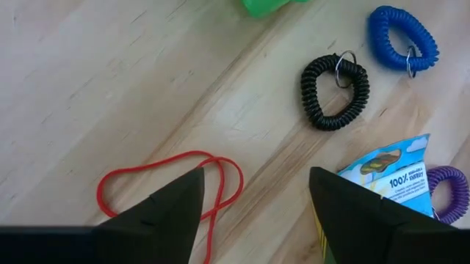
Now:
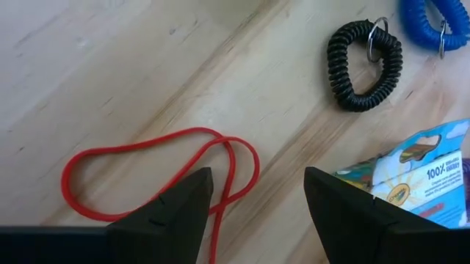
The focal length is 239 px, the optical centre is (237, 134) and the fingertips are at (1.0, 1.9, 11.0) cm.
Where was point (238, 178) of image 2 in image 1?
[227, 189]
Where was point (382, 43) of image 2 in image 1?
[349, 72]
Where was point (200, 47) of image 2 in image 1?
[194, 89]
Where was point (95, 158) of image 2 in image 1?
[119, 177]
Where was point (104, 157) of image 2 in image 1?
[125, 175]
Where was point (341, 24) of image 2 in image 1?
[311, 60]
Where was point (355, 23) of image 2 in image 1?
[322, 58]
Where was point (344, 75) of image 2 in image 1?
[314, 101]
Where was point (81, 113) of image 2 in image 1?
[109, 144]
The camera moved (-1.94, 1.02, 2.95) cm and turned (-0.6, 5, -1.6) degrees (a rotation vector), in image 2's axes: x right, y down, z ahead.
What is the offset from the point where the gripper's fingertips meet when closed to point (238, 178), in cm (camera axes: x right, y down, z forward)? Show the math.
Match in image 1: (227, 189)
Lens distortion: small
Corrected for the turn = (227, 189) rotated by (0.6, -5, 1.6) degrees = (205, 186)
Parallax in x = 205 − 238 = -33 px
Pixels from centre = 205 − 237 = -32 px
Depth = (focal length × move right − pixels from centre × move ahead) / parallax = (239 × (-1.94) − (-32) × 2.95) / (-33) = (-463.66 − (-94.4)) / (-33) = -369.26 / (-33) = 11.2 cm
Right of the camera = (x − centre x) × depth / focal length = (238 − 237) × 11.2 / 239 = 0.0 cm
Down from the camera = (y − centre y) × depth / focal length = (178 − 134) × 11.2 / 239 = 2.1 cm
From the fingertips = (right, down, depth) − fingertips = (0.0, 2.1, 11.2) − (1.0, 1.9, 11.0) = (-1.0, 0.2, 0.2) cm
Between the fingers? yes
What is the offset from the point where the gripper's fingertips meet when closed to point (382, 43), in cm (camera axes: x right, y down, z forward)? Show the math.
Match in image 1: (349, 72)
Lens distortion: small
Corrected for the turn = (349, 72) rotated by (0.6, -5, 1.6) degrees = (326, 74)
Parallax in x = 326 − 382 = -56 px
Pixels from centre = 326 − 237 = 89 px
Depth = (focal length × move right − pixels from centre × move ahead) / parallax = (239 × (-1.94) − 89 × 2.95) / (-56) = (-463.66 − 262.55) / (-56) = -726.21 / (-56) = 13.0 cm
Right of the camera = (x − centre x) × depth / focal length = (382 − 237) × 13.0 / 239 = 7.9 cm
Down from the camera = (y − centre y) × depth / focal length = (43 − 134) × 13.0 / 239 = -4.9 cm
From the fingertips = (right, down, depth) − fingertips = (7.9, -4.9, 13.0) − (1.0, 1.9, 11.0) = (6.9, -6.8, 2.0) cm
Between the fingers? no
